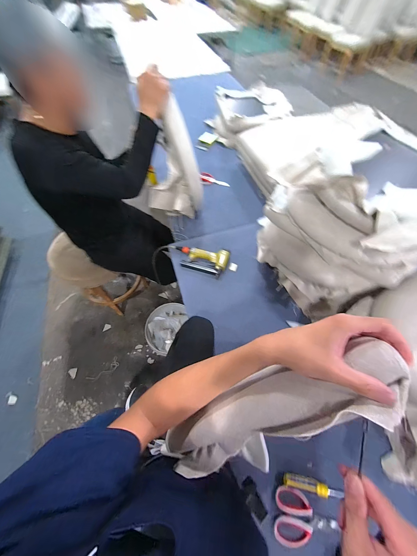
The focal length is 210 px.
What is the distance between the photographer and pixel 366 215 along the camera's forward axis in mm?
501

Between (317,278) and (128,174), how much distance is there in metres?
0.800

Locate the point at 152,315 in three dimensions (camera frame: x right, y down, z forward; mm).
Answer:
(-344, 227, 1276)

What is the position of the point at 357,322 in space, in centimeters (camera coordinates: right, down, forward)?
(17.5, 5.2, 24.4)

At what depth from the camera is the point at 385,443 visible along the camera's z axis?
23.71 inches

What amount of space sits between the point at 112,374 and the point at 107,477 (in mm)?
1392

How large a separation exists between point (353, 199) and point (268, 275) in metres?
0.392

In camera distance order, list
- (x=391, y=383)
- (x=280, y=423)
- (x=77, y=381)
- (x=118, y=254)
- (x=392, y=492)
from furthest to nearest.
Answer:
(x=77, y=381), (x=118, y=254), (x=392, y=492), (x=280, y=423), (x=391, y=383)

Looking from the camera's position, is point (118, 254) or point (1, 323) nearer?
point (118, 254)

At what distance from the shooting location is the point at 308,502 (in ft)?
1.776

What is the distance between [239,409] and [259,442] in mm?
335

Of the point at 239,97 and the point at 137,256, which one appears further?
the point at 239,97

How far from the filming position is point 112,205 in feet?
3.330

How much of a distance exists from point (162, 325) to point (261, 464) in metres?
0.875

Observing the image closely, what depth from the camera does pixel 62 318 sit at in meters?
1.587

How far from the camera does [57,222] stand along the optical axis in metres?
0.939

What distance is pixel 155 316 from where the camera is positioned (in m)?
1.271

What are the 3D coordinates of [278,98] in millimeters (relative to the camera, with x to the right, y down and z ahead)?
(489, -1258, 1462)

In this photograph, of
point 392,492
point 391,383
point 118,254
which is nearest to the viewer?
point 391,383

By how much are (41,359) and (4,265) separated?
91.1 centimetres

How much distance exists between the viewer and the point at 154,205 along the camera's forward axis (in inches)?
34.70

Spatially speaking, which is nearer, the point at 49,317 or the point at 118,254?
the point at 118,254

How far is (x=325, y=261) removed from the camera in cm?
66.9
